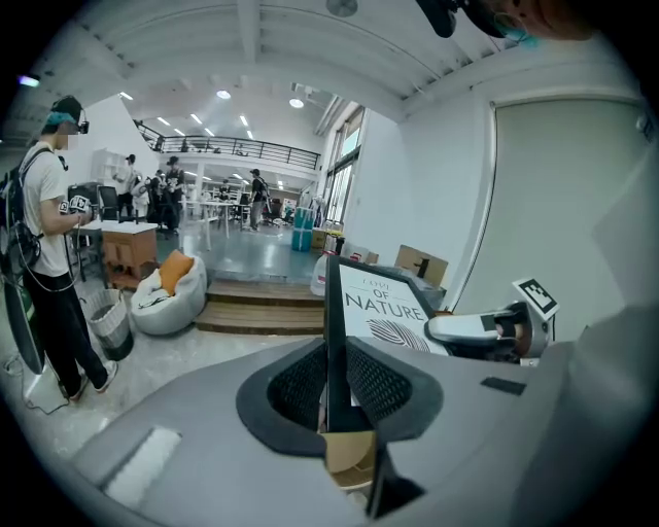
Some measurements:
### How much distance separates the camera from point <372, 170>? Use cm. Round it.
232 cm or so.

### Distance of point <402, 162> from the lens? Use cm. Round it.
It's 165 cm away.

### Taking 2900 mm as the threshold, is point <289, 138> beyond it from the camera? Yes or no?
Yes.

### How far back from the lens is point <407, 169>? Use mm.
The depth is 1574 mm.

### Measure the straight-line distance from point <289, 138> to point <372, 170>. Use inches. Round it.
It's about 224 in.

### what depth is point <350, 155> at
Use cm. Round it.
Approximately 378 cm.

